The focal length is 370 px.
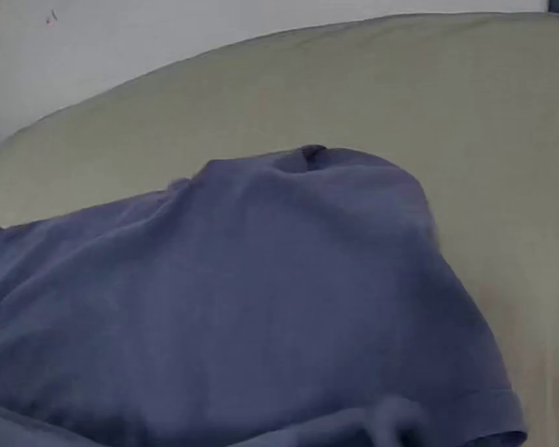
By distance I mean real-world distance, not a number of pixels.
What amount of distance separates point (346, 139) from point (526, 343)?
0.766ft

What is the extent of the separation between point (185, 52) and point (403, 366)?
36.25 inches

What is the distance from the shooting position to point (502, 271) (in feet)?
0.592

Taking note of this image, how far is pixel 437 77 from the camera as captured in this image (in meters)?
0.381

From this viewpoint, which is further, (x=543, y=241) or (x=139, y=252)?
(x=139, y=252)

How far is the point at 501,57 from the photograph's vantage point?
0.392m

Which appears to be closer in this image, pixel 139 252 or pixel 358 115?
pixel 139 252

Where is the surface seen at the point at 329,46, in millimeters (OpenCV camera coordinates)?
(60, -282, 561)

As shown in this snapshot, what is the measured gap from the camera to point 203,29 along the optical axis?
0.818m

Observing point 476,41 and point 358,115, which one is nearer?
point 358,115

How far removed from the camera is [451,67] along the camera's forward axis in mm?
396

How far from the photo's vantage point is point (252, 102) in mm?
461

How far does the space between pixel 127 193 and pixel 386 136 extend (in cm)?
27.3

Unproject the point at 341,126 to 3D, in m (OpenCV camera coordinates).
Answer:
(0.054, -0.092, 0.348)

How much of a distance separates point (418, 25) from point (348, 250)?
1.808 feet

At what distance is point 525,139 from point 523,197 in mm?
77

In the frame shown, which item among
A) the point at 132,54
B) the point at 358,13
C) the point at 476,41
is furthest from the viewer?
the point at 132,54

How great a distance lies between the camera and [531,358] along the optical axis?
0.140m

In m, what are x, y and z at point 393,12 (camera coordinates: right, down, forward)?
(0.198, -0.451, 0.690)

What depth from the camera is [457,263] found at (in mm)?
196

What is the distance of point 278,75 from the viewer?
1.675 feet

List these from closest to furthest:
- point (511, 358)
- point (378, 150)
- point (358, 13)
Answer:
1. point (511, 358)
2. point (378, 150)
3. point (358, 13)

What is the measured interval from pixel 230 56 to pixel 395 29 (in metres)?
0.310
